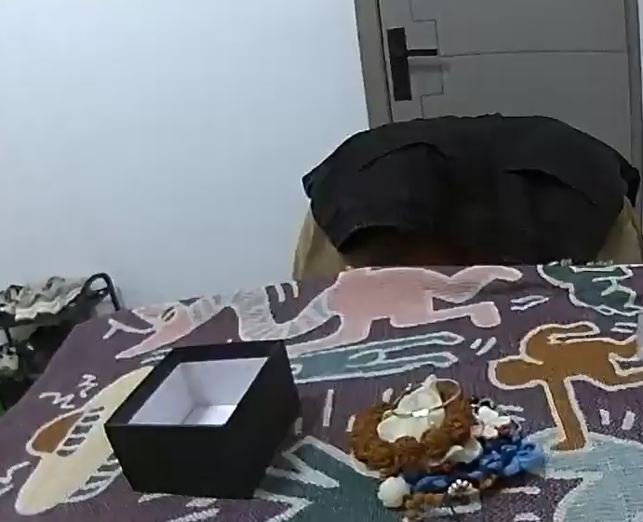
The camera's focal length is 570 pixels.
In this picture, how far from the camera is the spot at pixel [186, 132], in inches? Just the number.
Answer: 75.1
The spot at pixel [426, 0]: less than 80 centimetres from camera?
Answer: No
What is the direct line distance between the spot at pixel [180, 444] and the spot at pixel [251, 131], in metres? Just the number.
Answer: 1.627
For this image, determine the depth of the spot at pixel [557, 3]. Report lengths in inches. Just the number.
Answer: 63.1
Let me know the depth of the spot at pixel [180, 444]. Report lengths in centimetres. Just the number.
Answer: 35.6
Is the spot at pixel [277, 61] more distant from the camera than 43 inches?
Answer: Yes
